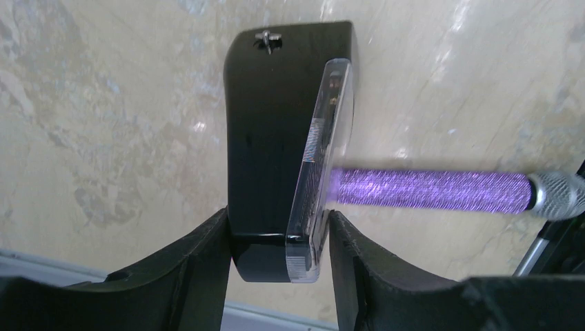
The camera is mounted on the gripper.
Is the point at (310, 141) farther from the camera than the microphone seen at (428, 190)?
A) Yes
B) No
B)
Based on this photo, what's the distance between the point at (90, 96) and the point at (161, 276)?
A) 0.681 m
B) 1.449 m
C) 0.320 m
C)
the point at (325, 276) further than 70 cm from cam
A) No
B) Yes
A)
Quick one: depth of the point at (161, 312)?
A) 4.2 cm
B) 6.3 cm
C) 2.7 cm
B)
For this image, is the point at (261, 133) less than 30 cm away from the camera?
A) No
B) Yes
B)
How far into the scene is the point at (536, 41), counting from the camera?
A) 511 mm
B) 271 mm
B)
